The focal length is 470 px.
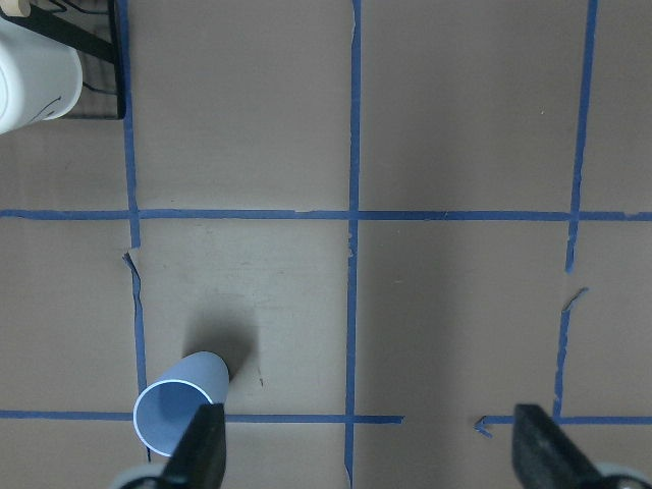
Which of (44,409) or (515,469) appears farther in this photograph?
(44,409)

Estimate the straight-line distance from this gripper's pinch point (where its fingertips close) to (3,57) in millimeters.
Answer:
360

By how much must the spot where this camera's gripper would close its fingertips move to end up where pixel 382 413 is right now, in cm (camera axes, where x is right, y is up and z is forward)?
(5.0, -13.8, 39.2)

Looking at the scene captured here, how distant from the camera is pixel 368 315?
535mm

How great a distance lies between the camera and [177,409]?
51.0 cm

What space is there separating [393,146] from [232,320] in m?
0.264

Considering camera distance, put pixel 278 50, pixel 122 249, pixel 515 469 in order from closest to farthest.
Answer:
pixel 515 469 < pixel 278 50 < pixel 122 249

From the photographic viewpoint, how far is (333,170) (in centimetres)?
51.1

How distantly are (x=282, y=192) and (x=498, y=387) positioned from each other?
0.334 meters

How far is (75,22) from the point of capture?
0.485 meters

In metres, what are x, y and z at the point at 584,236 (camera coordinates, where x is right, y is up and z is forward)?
(0.281, 0.010, 0.520)

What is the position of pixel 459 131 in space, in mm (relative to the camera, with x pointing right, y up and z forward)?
(140, 122, 504)

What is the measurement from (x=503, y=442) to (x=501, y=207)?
278 millimetres

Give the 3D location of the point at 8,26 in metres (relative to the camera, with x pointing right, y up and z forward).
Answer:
(-0.239, 0.164, 0.350)

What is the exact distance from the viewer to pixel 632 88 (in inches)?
19.53

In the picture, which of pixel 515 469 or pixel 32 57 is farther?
pixel 32 57

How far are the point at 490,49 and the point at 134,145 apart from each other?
1.277ft

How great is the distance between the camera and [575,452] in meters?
0.115

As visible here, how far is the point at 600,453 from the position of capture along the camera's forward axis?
55.7 centimetres

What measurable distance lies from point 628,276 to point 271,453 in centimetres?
45.6

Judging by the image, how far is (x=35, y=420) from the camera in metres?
0.557

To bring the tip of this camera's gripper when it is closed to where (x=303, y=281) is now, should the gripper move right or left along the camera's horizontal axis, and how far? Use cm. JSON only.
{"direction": "left", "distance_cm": 4.1}

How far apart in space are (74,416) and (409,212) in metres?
0.456

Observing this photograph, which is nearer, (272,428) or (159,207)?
(159,207)

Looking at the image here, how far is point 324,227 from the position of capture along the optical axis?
0.521 meters

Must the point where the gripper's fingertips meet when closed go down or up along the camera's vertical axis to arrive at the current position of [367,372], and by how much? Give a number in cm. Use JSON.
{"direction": "down", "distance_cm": 8.8}

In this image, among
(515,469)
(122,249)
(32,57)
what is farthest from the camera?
(122,249)
